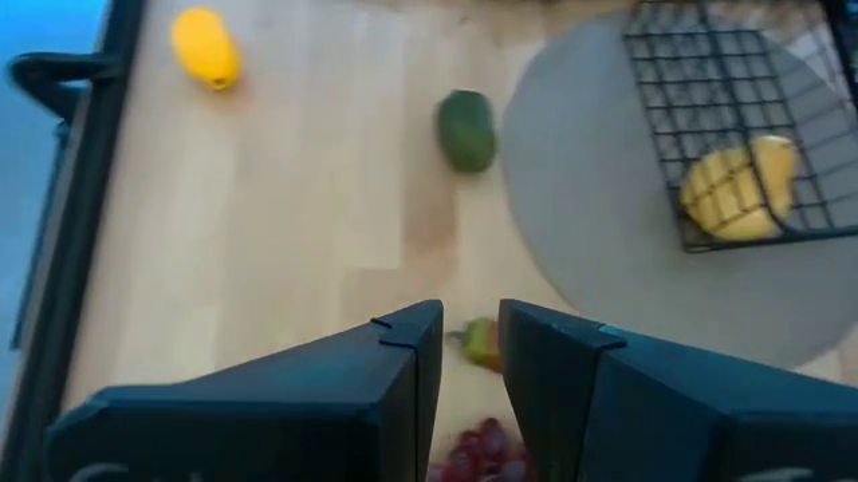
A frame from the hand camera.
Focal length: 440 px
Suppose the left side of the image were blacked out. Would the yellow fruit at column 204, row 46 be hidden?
yes
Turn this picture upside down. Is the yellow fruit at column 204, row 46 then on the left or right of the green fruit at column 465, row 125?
right
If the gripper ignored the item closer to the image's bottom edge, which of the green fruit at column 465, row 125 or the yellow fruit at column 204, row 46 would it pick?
the yellow fruit
